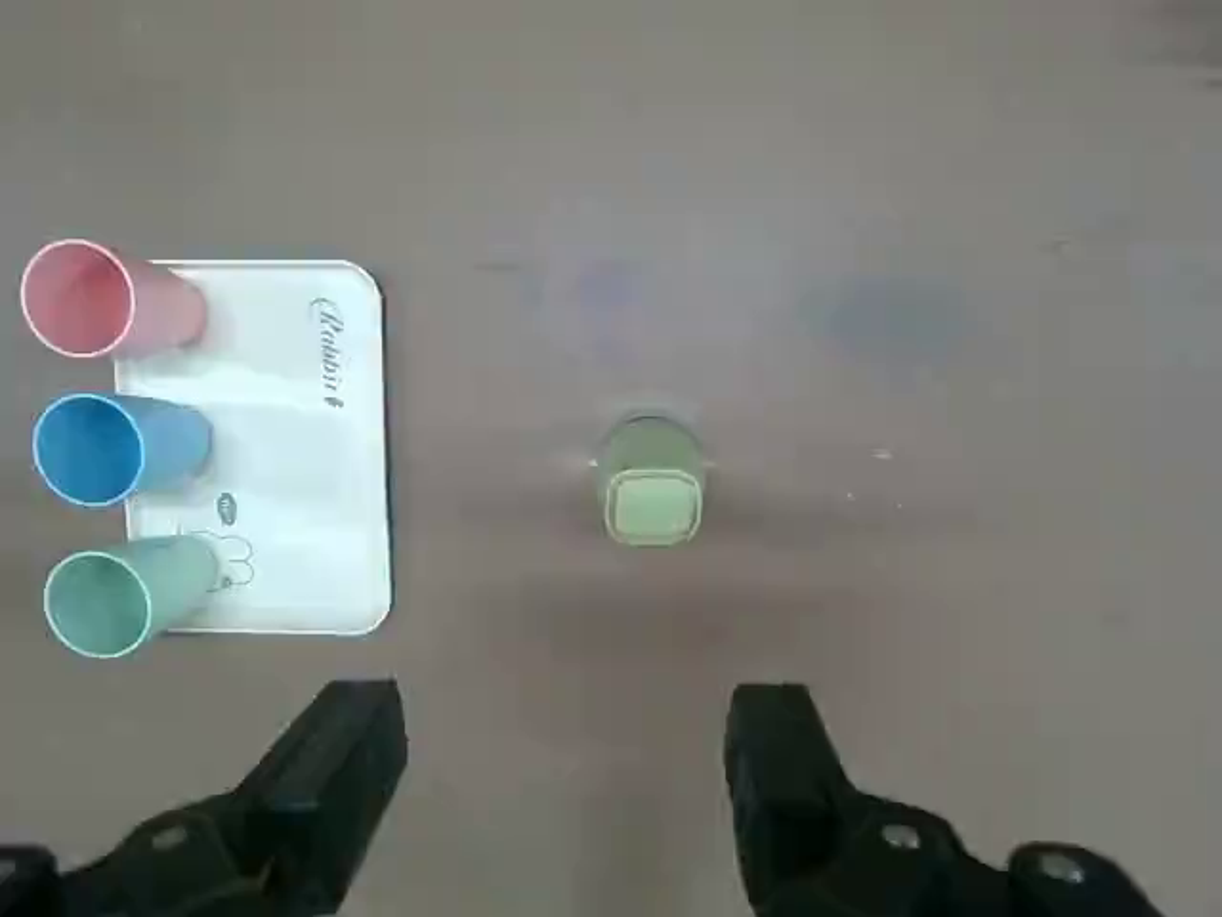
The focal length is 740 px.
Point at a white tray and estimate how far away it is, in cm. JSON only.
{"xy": [281, 373], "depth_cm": 59.7}
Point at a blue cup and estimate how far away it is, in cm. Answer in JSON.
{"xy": [104, 447], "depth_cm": 55.6}
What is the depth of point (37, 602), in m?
0.632
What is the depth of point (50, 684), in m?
0.641
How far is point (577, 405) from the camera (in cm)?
59.4
